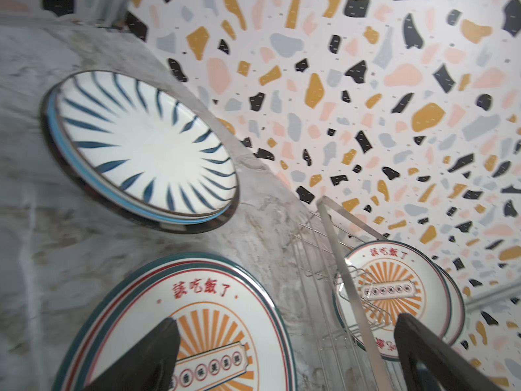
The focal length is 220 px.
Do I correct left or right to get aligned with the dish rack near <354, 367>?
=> Right!
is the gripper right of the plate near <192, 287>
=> yes
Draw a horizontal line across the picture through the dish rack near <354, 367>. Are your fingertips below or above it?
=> In the picture, the fingertips are above the dish rack near <354, 367>.
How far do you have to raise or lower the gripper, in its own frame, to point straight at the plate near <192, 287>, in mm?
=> Go 76 mm down.
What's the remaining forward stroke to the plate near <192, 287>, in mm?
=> The plate near <192, 287> is 98 mm ahead.
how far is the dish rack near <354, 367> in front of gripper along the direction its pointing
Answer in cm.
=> 15.4 cm or so.
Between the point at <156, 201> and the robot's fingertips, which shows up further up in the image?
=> In the image, the point at <156, 201> appears further up.
